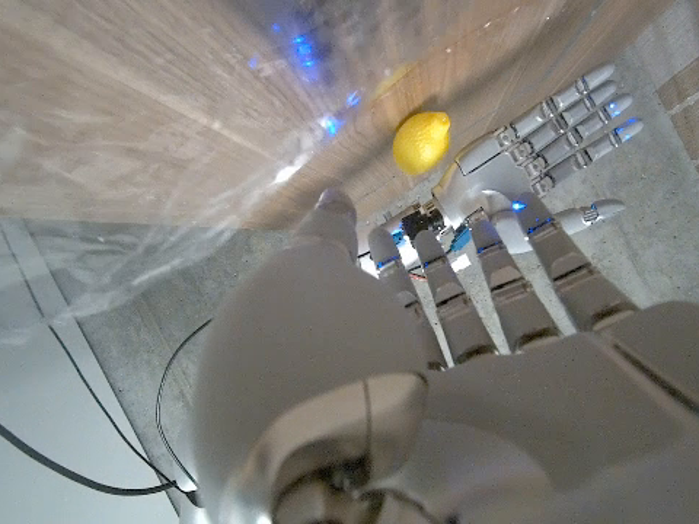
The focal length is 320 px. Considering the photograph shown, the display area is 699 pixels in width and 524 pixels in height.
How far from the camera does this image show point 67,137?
0.165 meters

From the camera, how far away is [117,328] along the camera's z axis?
3.289 feet

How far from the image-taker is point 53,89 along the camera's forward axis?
141 mm

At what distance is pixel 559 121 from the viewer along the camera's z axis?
308mm

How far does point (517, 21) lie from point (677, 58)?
0.523 metres

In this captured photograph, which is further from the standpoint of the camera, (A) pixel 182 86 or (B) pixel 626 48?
(B) pixel 626 48

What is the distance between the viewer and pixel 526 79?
442 mm

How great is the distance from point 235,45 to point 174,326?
98.5 centimetres

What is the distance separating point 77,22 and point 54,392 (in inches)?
41.73

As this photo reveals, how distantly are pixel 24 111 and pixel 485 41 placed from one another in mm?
311

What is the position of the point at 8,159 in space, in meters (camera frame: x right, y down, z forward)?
(-0.148, -0.041, 0.161)

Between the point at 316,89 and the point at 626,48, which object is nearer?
the point at 316,89

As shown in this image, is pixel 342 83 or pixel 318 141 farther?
pixel 318 141

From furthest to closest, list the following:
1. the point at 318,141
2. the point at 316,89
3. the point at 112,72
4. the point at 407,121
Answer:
1. the point at 407,121
2. the point at 318,141
3. the point at 316,89
4. the point at 112,72

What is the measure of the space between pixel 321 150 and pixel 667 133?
76.2cm

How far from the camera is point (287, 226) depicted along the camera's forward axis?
0.496 meters

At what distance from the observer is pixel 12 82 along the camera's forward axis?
0.132 m

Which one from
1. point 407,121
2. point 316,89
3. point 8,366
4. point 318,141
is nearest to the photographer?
point 316,89

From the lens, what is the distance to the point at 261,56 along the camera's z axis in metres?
0.176

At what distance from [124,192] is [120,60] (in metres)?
0.099

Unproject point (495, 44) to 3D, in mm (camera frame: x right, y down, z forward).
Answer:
(139, -188, 300)

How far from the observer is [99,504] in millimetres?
826

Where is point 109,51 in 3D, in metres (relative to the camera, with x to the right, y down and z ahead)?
(-0.091, -0.074, 0.138)
